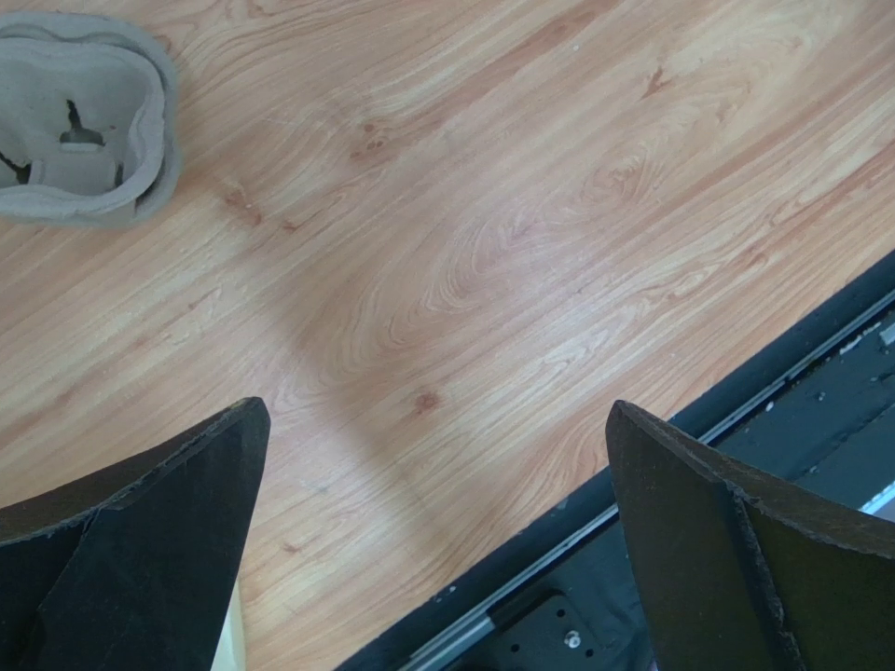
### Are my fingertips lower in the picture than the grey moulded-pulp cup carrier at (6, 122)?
yes

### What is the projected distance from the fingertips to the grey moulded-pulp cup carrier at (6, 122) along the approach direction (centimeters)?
19.8

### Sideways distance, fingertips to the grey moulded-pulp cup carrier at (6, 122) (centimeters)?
left 22.2

